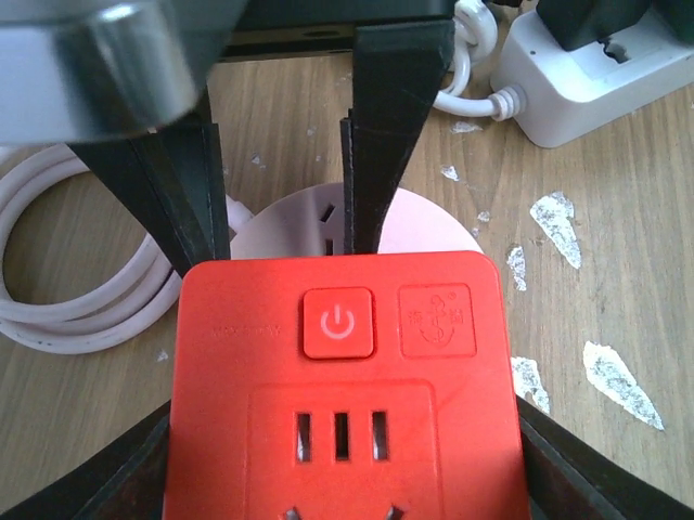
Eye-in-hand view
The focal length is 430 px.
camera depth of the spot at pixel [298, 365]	0.072 metres
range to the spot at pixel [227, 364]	0.072 metres
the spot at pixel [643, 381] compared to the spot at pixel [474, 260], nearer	the spot at pixel [474, 260]
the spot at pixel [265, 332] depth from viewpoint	0.074 metres
